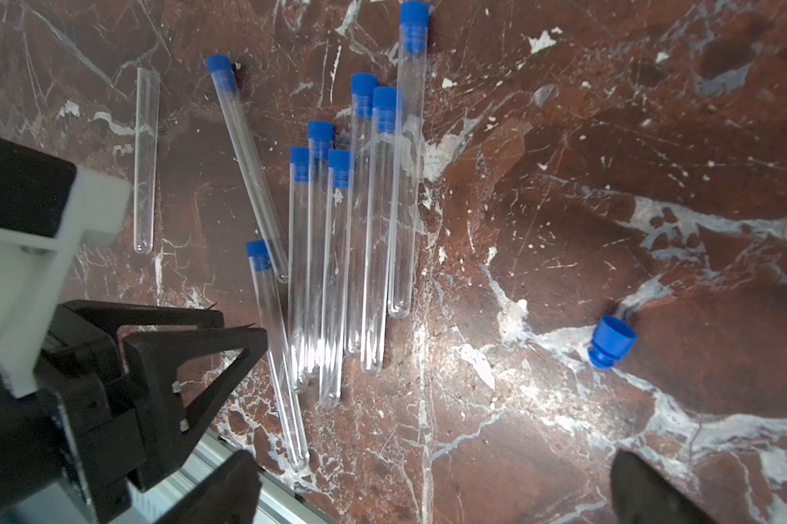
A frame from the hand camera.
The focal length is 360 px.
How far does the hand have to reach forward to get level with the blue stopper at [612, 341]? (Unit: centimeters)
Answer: about 6.5 cm
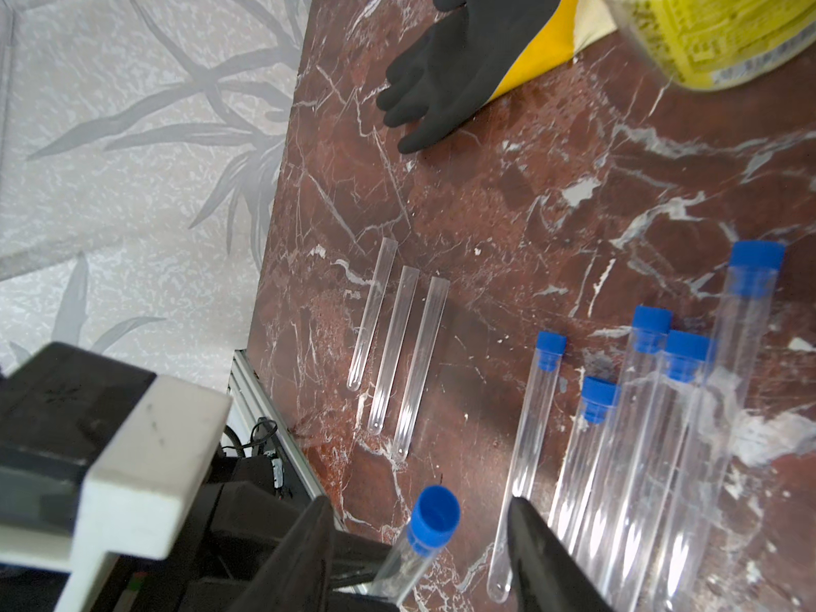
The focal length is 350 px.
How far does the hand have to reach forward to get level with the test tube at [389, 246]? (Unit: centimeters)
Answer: about 26.4 cm
